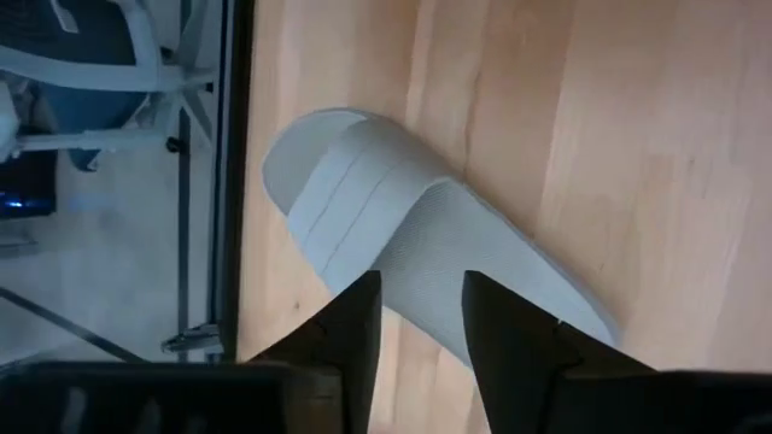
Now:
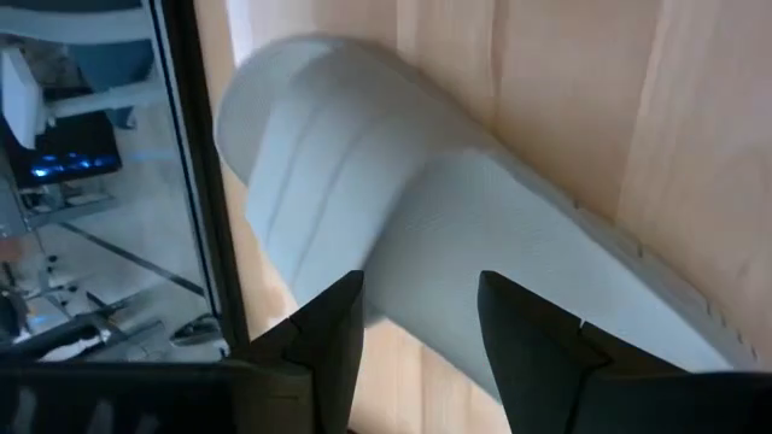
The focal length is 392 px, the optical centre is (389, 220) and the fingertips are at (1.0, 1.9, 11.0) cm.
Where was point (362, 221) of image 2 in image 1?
[381, 230]
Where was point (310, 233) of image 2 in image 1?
[342, 237]
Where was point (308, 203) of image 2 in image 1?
[346, 216]
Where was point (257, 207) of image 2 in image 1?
[300, 219]
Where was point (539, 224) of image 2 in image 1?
[491, 234]
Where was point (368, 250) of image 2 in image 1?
[380, 252]
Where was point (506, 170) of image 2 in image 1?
[473, 197]
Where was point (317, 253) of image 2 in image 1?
[345, 253]
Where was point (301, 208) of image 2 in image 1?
[342, 219]
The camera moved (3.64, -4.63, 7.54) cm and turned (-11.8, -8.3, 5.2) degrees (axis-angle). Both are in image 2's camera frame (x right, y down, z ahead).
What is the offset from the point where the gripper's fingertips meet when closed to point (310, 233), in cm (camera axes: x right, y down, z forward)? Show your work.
Match in image 1: (342, 237)
Lens distortion: small
With the camera's turn undone = (342, 237) rotated by (11.8, 8.3, -5.2) degrees = (397, 157)
Disparity in x = 397 - 310 = 87 px
Pixels from centre = 397 - 389 = 8 px
Depth = (focal length * move right - pixels from centre * move ahead) / disparity = (392 * 3.64 - 8 * 7.54) / 87 = (1426.88 - 60.32) / 87 = 1366.56 / 87 = 15.7 cm
Right of the camera = (x - centre x) * depth / focal length = (310 - 389) * 15.7 / 392 = -3.2 cm
Down from the camera = (y - centre y) * depth / focal length = (233 - 220) * 15.7 / 392 = 0.5 cm
From the fingertips = (right, down, depth) - fingertips = (-3.2, 0.5, 15.7) - (1.0, 1.9, 11.0) = (-4.2, -1.4, 4.7) cm
Between the fingers? no
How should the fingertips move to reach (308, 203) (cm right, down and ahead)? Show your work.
Match in image 1: (346, 216)
Lens distortion: small
With the camera's turn undone = (346, 216) rotated by (11.8, 8.3, -5.2) degrees = (399, 136)
Disparity in x = 399 - 308 = 91 px
Pixels from centre = 399 - 389 = 10 px
Depth = (focal length * move right - pixels from centre * move ahead) / disparity = (392 * 3.64 - 10 * 7.54) / 91 = (1426.88 - 75.4) / 91 = 1351.48 / 91 = 14.9 cm
Right of the camera = (x - centre x) * depth / focal length = (308 - 389) * 14.9 / 392 = -3.1 cm
Down from the camera = (y - centre y) * depth / focal length = (203 - 220) * 14.9 / 392 = -0.6 cm
From the fingertips = (right, down, depth) - fingertips = (-3.1, -0.6, 14.9) - (1.0, 1.9, 11.0) = (-4.1, -2.5, 3.9) cm
Between the fingers? no
